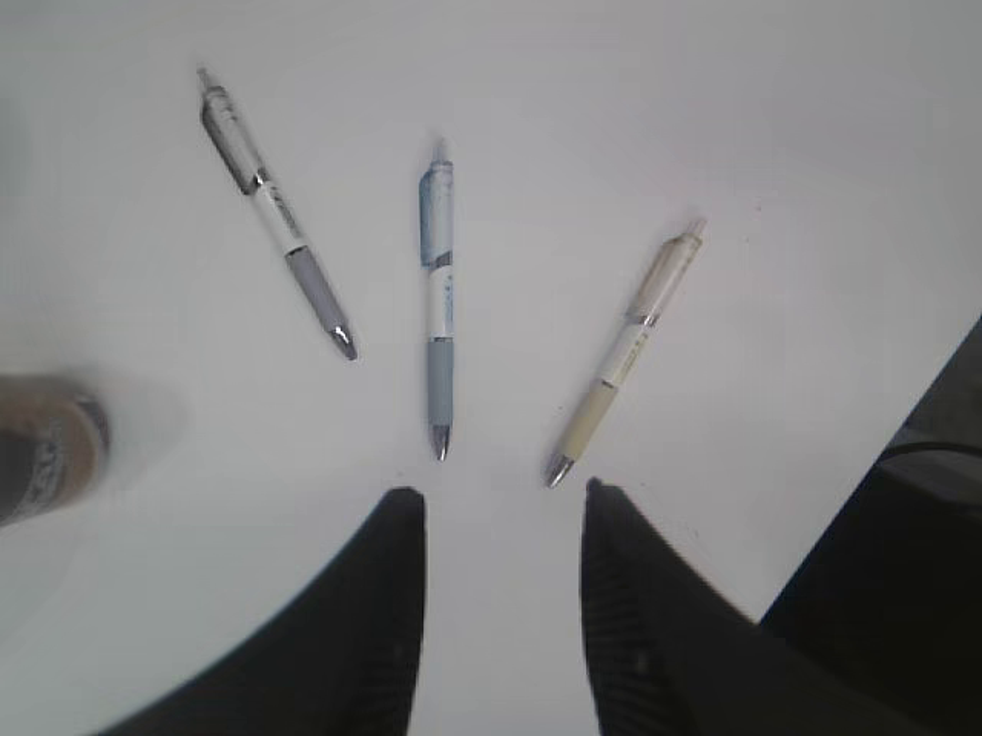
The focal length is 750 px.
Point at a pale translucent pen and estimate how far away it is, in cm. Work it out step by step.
Pixel: (677, 253)
Opposite edges: (548, 482), (694, 223)
Size in the image = sqrt((694 - 548)^2 + (482 - 223)^2) = 297 px
Actual size ≈ 14.4 cm
Depth = focal length * actual size / size in the image = 750 * 14.4 / 297 = 36.4 cm
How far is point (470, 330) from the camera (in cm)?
35.5
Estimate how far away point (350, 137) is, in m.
0.357
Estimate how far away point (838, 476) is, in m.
0.370
